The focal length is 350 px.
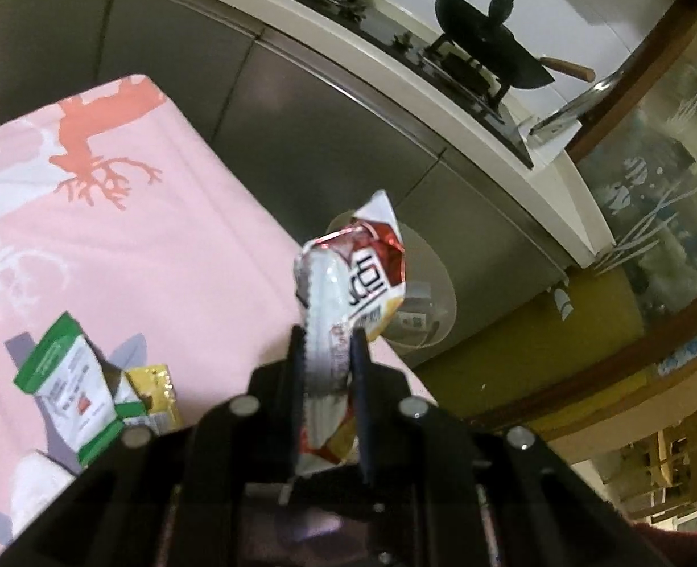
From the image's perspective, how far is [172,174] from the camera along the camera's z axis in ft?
0.978

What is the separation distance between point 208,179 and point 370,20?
521mm

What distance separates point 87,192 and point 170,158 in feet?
0.312

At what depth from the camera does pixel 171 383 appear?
219mm

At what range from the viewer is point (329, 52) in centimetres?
45.0

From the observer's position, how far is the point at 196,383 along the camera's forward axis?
0.760 ft

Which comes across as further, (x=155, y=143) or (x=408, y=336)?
(x=408, y=336)

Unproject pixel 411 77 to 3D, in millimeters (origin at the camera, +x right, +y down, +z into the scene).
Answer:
(105, -324, 480)

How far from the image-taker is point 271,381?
0.090m

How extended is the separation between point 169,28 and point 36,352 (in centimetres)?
61.8

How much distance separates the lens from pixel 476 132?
0.499m

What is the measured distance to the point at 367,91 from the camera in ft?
1.624

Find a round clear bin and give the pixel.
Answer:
(428, 296)

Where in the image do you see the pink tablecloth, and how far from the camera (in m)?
(93,239), 0.228 m

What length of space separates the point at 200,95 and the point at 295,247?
450 millimetres

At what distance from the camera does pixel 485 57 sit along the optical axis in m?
0.532

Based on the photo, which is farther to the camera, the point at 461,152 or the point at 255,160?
the point at 255,160

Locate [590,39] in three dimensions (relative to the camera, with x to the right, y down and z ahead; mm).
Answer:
(718, -675, 635)

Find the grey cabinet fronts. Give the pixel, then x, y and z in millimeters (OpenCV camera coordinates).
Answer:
[321,125], at (-45, -269, 554)

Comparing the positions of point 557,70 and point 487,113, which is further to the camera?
point 487,113
